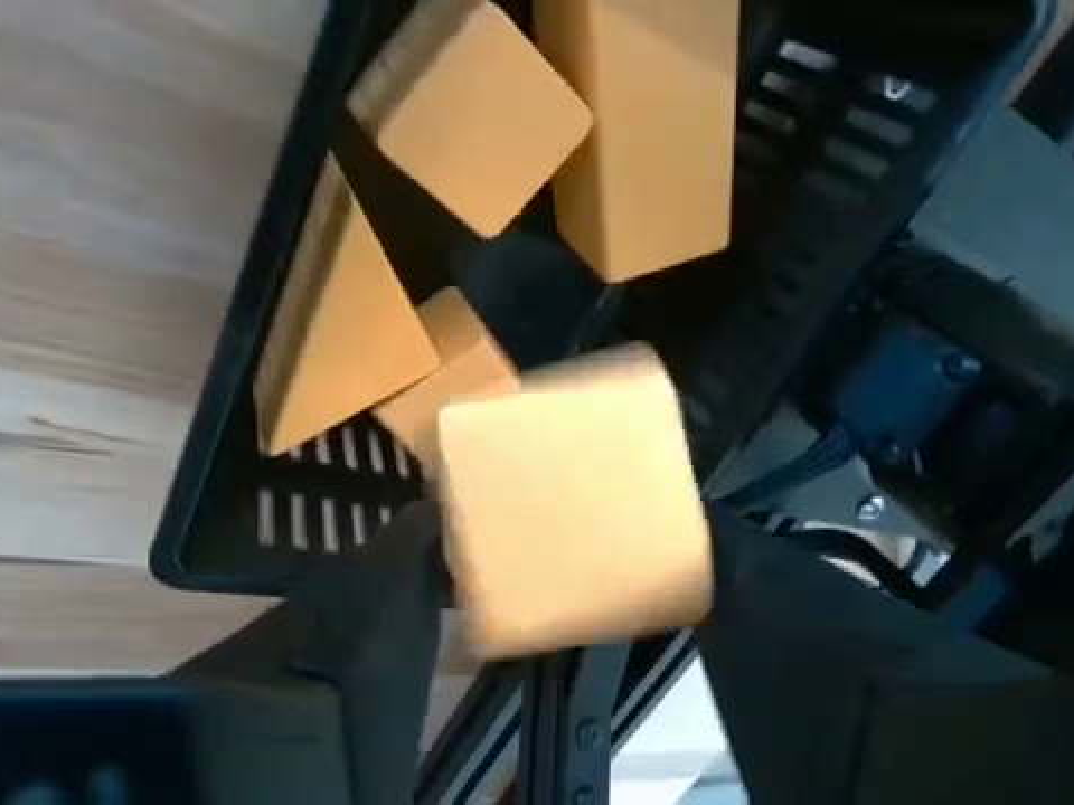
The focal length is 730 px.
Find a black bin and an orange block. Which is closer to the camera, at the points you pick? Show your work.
Black bin: at (253, 504), depth ≈ 14.7 cm
Orange block: at (569, 504), depth ≈ 9.0 cm
Compare the depths: 9.0 < 14.7
Closer to the camera: orange block
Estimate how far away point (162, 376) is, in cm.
17.0
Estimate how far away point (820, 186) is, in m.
0.155
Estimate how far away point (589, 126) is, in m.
0.133
